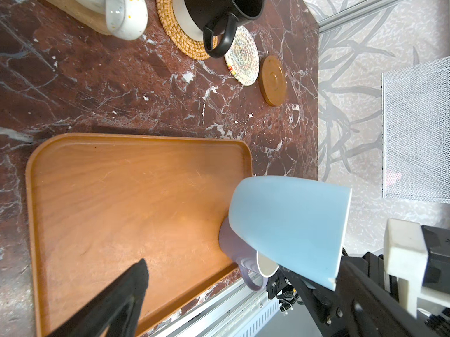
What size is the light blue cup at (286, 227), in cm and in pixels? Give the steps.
True size ~ 10.8 cm
Endpoints: (228, 217), (343, 238)
Apparent size = sqrt((343 - 228)**2 + (238 - 217)**2) = 117 px
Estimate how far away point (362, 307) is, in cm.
7.5
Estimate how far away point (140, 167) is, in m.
0.24
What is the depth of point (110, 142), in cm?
21.9
